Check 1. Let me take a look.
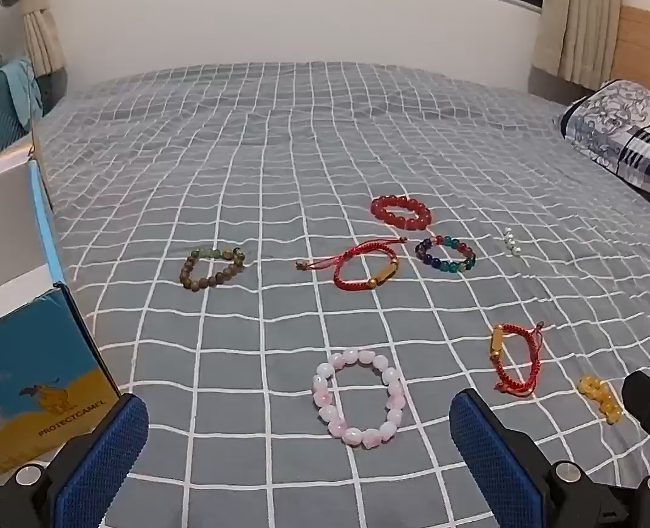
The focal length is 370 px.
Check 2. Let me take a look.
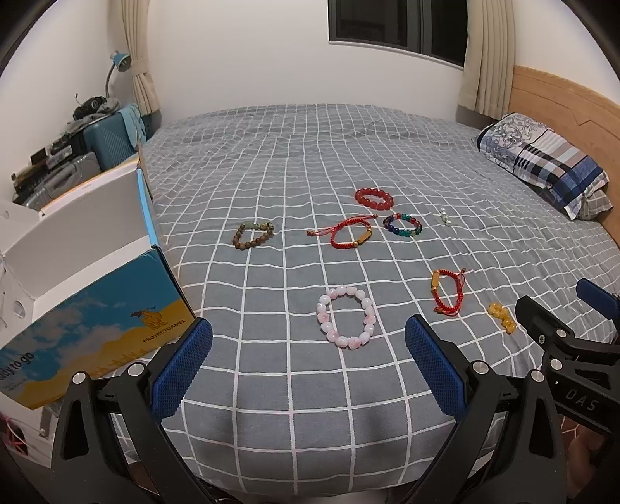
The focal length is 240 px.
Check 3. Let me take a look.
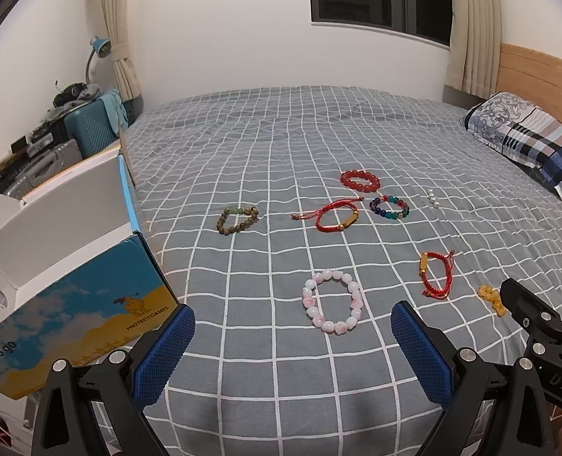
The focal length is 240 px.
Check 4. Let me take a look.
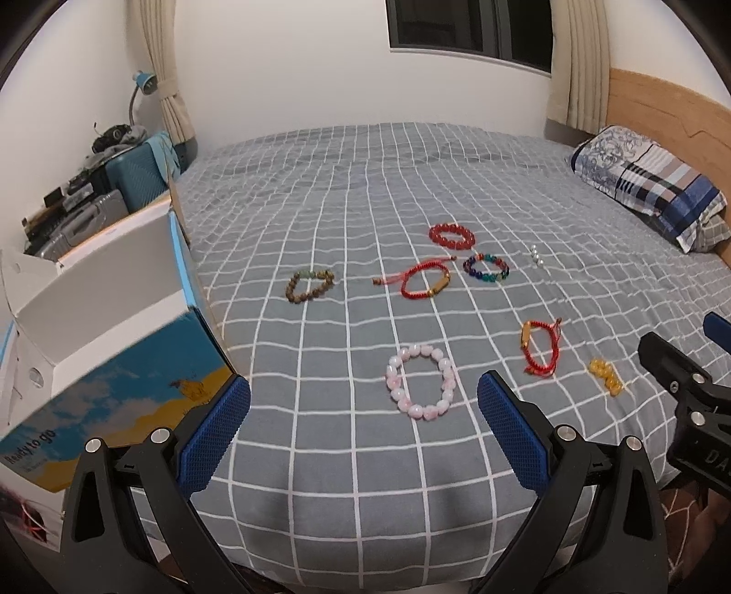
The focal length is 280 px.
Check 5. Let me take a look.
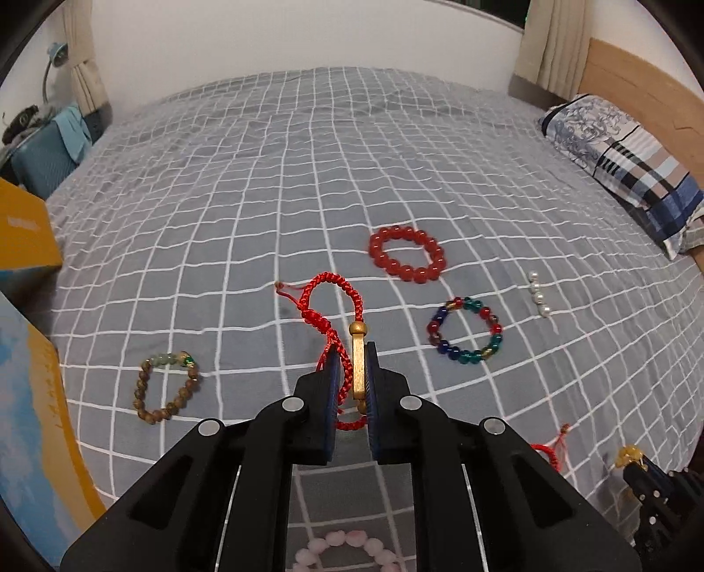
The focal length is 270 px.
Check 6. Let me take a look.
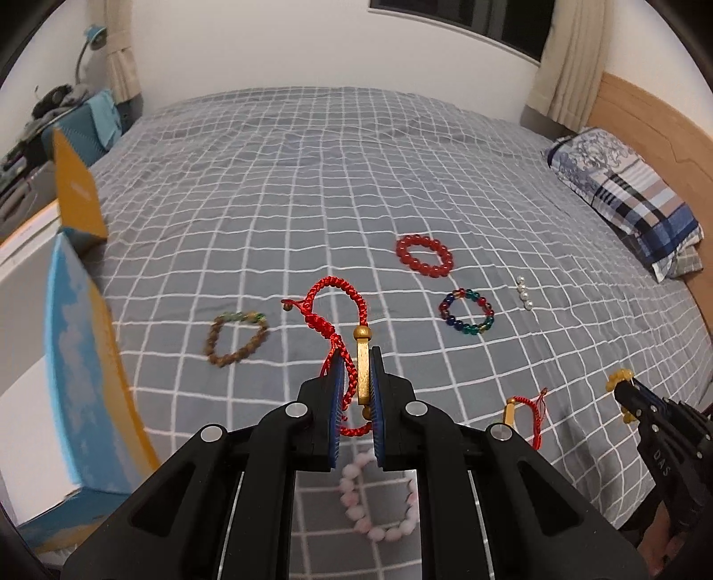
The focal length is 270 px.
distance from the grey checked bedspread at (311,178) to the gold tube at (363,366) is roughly 44.0 centimetres
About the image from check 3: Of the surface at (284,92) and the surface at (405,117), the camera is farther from the surface at (284,92).
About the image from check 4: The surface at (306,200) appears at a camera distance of 60.6 centimetres.
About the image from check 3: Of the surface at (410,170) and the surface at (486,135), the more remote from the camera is the surface at (486,135).
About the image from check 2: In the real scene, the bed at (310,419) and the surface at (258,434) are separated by 4.6 centimetres, point to point.
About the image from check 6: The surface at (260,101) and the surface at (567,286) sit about 102.0 centimetres from each other.
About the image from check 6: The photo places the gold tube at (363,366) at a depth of 11.3 centimetres.
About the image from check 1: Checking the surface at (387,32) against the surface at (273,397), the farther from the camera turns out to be the surface at (387,32).
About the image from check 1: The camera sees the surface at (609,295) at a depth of 34.9 centimetres.
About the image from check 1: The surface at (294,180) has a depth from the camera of 52.1 centimetres.
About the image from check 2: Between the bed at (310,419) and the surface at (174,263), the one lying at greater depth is the surface at (174,263).
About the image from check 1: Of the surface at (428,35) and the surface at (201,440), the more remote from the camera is the surface at (428,35).
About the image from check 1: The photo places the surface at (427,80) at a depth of 106.8 centimetres.
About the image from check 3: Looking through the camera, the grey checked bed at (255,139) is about 69.8 centimetres away.
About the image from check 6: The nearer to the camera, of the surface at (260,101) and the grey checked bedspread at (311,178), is the grey checked bedspread at (311,178).
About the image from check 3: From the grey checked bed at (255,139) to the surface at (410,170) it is 44.8 centimetres.
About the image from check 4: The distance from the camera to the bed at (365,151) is 88.7 centimetres.
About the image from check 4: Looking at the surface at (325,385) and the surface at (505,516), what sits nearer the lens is the surface at (505,516).
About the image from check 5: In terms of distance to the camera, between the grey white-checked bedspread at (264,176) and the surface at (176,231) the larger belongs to the grey white-checked bedspread at (264,176).
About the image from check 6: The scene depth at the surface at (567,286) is 33.2 centimetres.
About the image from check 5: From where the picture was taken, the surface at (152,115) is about 58.2 centimetres away.
